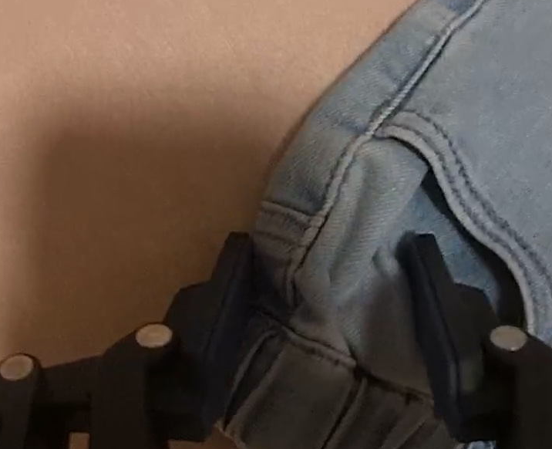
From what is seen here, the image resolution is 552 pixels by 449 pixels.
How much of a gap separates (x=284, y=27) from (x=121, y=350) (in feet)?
0.290

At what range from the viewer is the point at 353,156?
10.6 centimetres

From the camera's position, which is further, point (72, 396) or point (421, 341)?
point (421, 341)

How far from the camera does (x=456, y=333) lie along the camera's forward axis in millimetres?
79

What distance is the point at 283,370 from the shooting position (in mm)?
106

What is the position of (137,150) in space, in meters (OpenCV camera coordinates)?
(-0.034, -0.017, 0.113)

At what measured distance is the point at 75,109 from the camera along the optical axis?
11.3 cm

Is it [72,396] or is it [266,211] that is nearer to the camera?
[72,396]

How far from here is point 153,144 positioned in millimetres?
113

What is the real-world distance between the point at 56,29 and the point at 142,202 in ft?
0.182

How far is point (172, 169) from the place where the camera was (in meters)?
0.113

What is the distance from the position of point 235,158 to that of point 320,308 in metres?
0.041

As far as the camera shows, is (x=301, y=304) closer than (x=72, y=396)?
No

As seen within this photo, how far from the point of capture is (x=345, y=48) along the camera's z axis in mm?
117

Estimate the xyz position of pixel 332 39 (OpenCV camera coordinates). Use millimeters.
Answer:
(14, -48, 117)

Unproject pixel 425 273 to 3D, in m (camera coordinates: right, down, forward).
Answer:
(0.031, 0.011, 0.096)

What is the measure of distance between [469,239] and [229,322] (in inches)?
2.44

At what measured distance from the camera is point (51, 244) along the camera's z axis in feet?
0.362

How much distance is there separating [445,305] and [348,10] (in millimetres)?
81

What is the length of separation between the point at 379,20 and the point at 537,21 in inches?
1.92

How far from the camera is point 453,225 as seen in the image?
0.363 ft
